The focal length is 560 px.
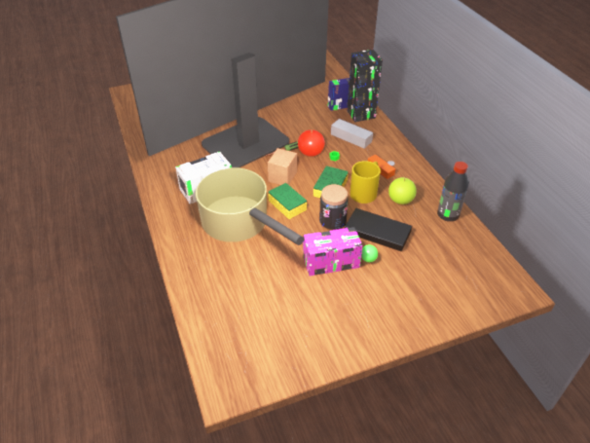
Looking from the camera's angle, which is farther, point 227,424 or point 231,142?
point 231,142

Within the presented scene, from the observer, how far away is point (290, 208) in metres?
1.385

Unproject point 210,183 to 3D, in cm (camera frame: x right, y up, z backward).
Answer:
(-21.2, 9.5, -140.2)

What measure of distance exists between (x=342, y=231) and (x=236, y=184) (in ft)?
1.076

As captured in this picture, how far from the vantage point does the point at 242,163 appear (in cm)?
155.3

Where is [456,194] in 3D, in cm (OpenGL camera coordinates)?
(38.5, 6.5, -133.7)

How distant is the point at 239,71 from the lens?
143.0cm

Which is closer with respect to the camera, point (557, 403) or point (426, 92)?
point (557, 403)

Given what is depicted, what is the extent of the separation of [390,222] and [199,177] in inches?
19.34

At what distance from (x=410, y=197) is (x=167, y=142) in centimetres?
63.8

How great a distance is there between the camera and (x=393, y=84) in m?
2.080

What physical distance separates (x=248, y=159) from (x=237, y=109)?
0.140 meters

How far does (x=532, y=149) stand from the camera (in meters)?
1.474

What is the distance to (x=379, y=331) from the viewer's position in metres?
1.166

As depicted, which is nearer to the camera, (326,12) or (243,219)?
(243,219)

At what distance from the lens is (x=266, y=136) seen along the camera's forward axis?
64.64 inches

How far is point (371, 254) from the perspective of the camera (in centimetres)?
127.7
